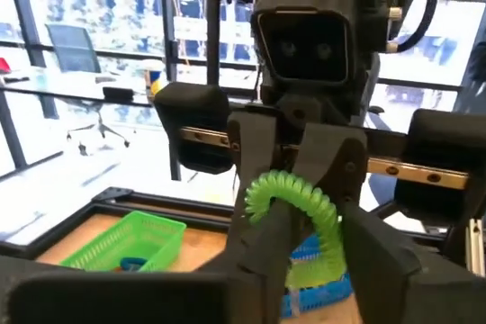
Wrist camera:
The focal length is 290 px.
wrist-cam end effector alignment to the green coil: left: 0.5 inches / up: 0.5 inches
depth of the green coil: 4.2 inches
